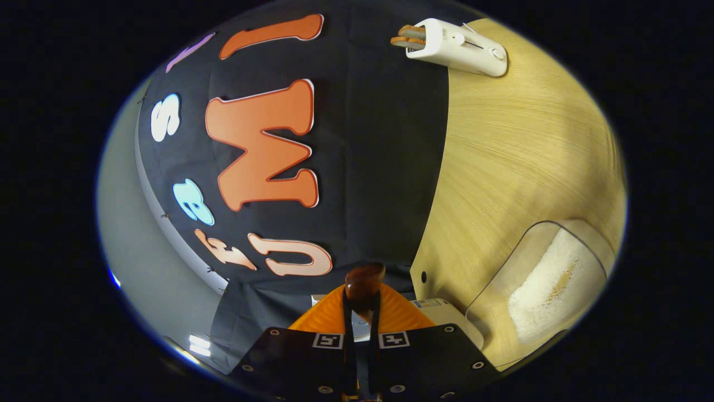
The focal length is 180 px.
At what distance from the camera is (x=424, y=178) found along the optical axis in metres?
0.454

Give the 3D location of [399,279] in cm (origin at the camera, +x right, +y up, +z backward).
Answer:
(19.5, -39.6, -76.6)

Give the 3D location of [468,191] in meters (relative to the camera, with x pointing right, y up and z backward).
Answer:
(0.263, 0.038, -0.368)

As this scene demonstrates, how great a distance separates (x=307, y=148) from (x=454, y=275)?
0.530 m

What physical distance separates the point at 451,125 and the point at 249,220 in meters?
0.676

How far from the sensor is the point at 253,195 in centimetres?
42.8

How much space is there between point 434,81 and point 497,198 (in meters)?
0.345

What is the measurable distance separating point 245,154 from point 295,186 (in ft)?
0.528

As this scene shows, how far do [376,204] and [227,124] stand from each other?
462 millimetres

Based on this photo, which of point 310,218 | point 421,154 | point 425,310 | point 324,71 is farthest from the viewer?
point 310,218

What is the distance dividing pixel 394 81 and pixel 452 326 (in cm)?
46.3

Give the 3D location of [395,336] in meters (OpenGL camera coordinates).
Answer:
(0.018, -0.070, -0.062)

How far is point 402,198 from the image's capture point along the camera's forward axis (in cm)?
47.8

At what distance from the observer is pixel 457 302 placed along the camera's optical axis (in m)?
0.362

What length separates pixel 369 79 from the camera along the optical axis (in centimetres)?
30.5

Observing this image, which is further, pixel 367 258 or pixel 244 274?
pixel 244 274

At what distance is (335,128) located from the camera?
1.178 ft

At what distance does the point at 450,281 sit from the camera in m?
0.426

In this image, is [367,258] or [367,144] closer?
[367,144]

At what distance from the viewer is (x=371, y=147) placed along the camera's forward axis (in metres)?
0.393

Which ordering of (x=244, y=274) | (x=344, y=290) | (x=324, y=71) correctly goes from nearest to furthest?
1. (x=344, y=290)
2. (x=324, y=71)
3. (x=244, y=274)

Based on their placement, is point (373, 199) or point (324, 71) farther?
point (373, 199)

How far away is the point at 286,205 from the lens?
0.453 meters
